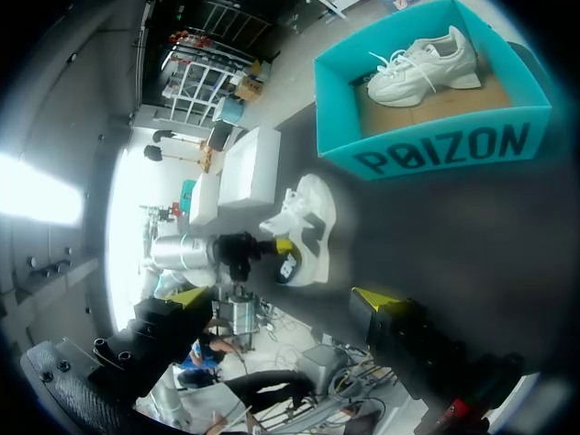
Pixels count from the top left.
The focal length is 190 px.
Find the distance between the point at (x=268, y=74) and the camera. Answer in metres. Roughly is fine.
2.7 metres
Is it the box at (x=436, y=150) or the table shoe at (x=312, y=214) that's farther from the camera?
The table shoe
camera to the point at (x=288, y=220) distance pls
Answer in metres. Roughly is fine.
0.4 metres
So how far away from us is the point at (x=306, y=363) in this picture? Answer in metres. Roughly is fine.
1.0 metres
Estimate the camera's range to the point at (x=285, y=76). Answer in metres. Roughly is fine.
2.3 metres
